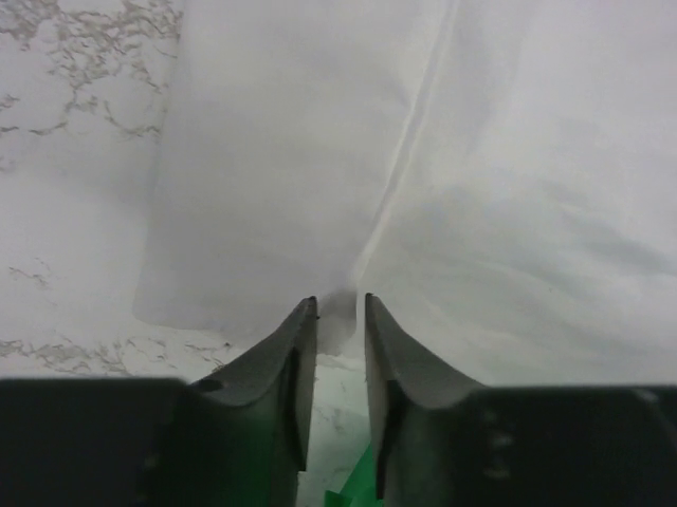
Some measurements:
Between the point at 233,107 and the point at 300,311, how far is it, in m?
Looks like 0.093 m.
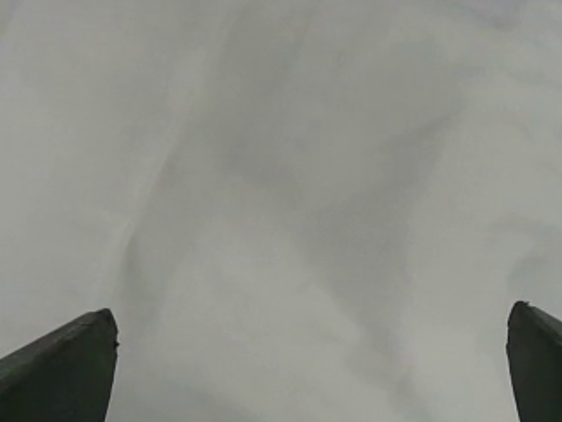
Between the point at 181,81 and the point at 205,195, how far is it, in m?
Looks like 0.054 m.
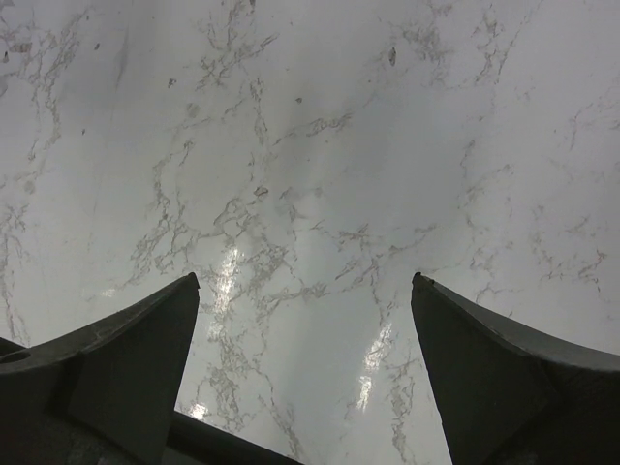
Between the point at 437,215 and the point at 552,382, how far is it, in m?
Looks like 0.244 m.
